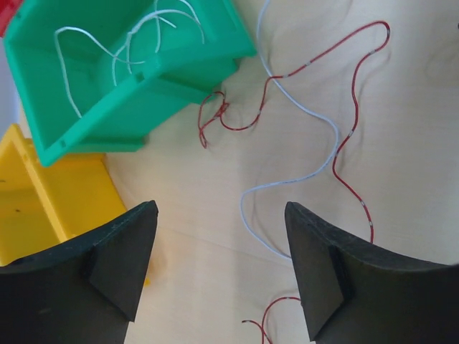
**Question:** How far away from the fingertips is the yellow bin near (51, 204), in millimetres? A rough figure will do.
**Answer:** 161 mm

